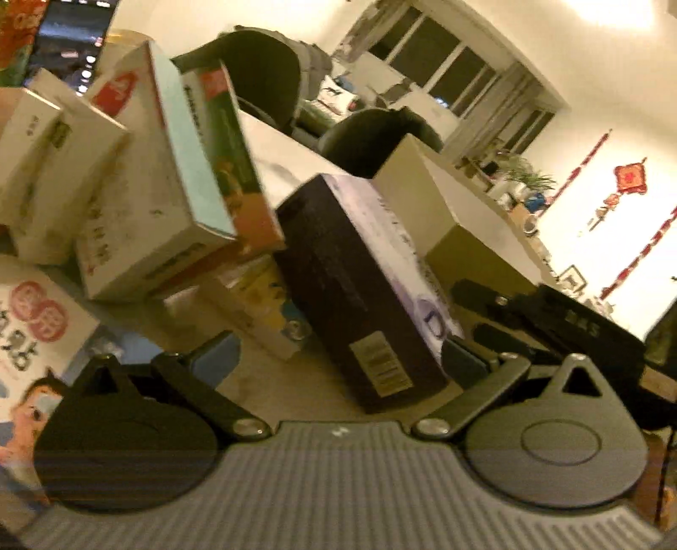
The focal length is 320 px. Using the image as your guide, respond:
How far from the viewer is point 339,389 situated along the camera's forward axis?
19.6cm

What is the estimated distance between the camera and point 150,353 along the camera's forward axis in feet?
0.394

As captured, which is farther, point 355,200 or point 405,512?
point 355,200

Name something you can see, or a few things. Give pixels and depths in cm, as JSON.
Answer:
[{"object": "dark purple vitamin box", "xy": [360, 292], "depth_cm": 17.3}, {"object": "big open beige bin", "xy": [427, 191], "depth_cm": 28.2}]

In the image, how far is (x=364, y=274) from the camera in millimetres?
170

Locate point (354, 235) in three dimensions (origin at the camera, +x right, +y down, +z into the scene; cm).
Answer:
(0.7, -1.6, 16.9)

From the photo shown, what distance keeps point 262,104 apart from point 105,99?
32.29 inches

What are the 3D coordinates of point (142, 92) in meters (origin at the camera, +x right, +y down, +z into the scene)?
(-0.100, -0.086, 0.117)

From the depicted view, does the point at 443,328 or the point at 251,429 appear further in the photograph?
the point at 443,328

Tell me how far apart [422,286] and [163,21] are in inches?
31.56

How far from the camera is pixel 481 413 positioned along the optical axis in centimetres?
6.6

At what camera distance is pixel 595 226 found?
1.976 m

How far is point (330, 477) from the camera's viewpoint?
4.7cm

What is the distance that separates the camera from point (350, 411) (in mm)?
188

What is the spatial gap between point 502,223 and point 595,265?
2.132 m

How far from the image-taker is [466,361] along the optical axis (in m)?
0.104

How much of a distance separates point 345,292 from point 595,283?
2438 millimetres

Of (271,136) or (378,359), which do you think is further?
(271,136)
